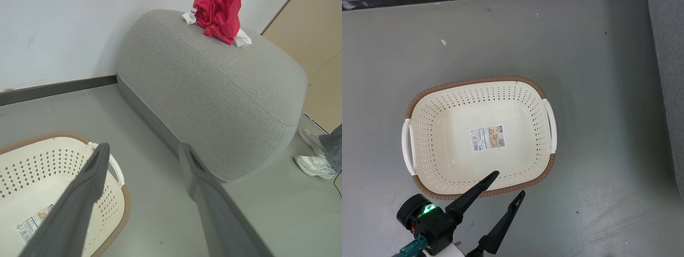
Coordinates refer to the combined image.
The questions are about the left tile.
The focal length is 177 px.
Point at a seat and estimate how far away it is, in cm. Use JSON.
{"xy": [212, 92], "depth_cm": 42.0}
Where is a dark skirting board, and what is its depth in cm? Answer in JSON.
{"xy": [26, 94], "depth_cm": 52.8}
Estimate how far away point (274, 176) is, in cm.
80.9
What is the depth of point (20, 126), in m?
0.484
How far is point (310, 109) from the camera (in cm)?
161.6
